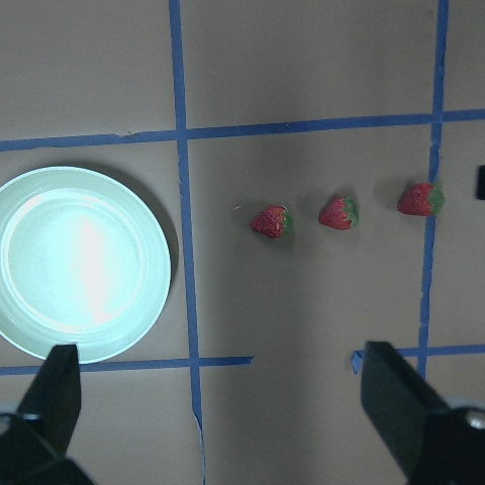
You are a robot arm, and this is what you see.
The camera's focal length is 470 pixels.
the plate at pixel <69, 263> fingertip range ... 0.338 m.
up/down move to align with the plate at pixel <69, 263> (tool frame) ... Down by 0.048 m.
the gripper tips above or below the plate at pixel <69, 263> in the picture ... Below.
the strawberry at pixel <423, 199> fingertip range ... 0.343 m.
